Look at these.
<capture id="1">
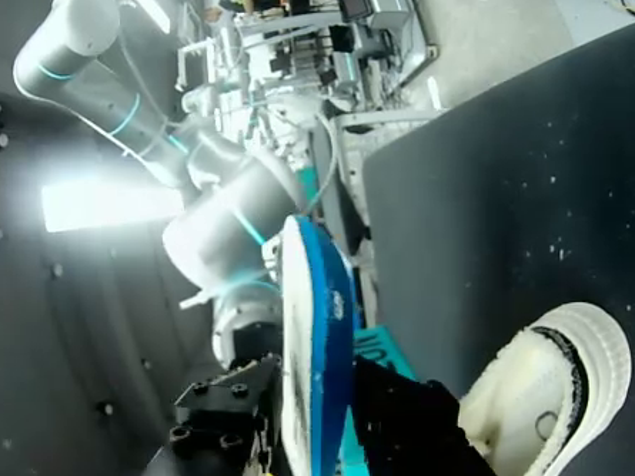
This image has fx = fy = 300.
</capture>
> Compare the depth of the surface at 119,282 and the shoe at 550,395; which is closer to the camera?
shoe at 550,395
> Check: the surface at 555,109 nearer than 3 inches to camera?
nope
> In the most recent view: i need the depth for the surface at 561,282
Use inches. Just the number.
5.3
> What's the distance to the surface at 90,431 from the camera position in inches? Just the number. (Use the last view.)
66.9
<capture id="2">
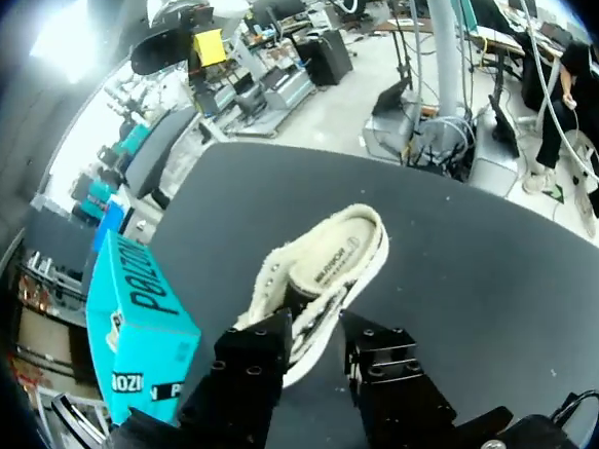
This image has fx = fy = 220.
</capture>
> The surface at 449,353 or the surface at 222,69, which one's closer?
surface at 449,353
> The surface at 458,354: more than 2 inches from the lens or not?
yep
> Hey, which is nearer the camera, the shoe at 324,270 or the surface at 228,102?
shoe at 324,270
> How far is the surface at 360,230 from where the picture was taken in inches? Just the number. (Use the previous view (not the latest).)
51.5
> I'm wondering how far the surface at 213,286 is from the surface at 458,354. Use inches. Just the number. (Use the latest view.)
15.3
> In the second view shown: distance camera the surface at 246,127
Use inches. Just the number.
79.2
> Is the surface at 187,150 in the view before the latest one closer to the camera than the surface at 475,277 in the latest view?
nope
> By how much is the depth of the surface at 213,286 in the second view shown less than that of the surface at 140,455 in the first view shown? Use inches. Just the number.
72.7
